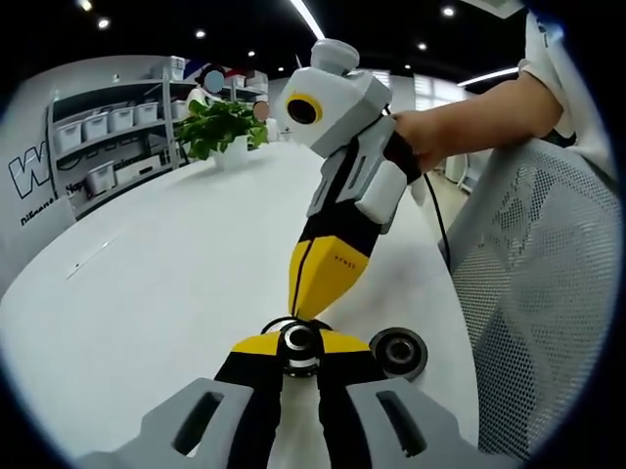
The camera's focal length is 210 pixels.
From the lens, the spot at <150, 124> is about 143.9 cm away.
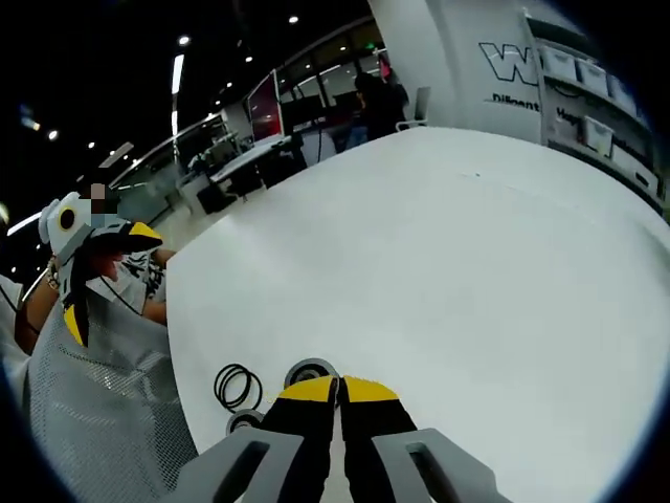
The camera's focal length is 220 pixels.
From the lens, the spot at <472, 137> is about 56.7 cm away.
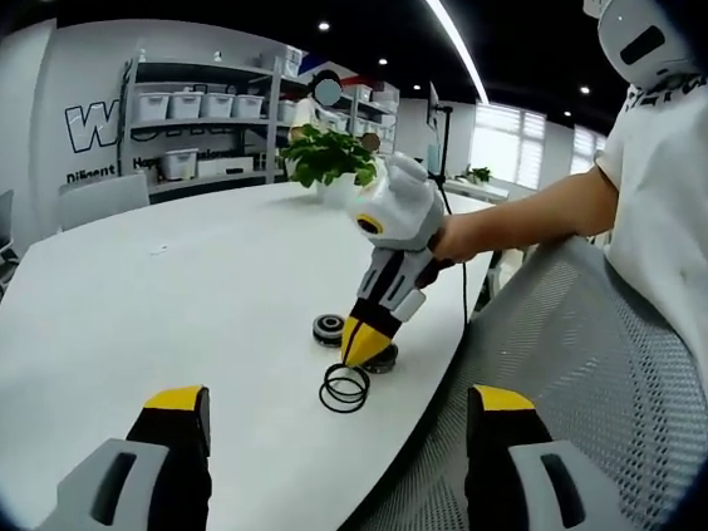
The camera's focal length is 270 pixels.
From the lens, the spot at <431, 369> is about 27.1 cm away.
